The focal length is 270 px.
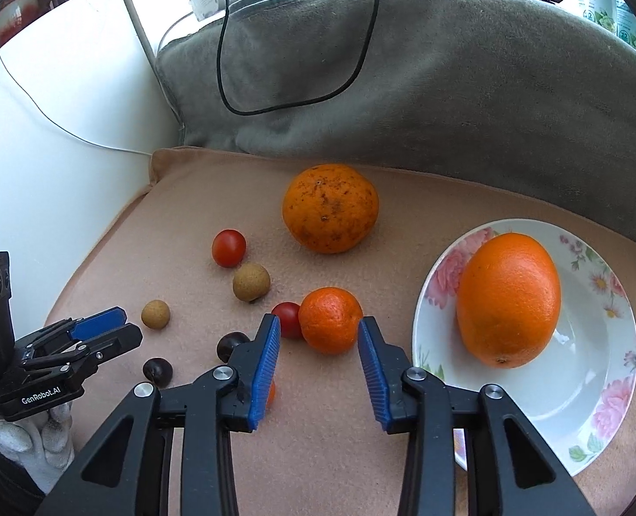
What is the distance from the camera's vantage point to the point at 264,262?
222 millimetres

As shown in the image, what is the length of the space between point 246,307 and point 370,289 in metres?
0.094

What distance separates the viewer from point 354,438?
126 millimetres

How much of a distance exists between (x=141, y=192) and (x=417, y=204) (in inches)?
15.65

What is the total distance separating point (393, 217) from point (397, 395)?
169 millimetres

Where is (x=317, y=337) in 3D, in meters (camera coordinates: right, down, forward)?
(0.000, 0.045, 0.147)

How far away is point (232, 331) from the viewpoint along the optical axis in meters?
0.188

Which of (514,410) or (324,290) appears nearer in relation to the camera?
(514,410)

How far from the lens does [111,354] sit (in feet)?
0.428

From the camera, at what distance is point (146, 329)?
0.203 meters

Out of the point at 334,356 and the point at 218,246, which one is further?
the point at 218,246

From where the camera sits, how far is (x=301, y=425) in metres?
0.137

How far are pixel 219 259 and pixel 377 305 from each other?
0.134m

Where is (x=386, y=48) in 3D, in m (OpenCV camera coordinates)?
(0.052, -0.158, 0.150)

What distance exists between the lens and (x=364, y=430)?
5.04 inches

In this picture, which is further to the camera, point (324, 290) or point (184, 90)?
point (184, 90)

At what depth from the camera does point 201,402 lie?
62 mm

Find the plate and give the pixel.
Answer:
(562, 337)
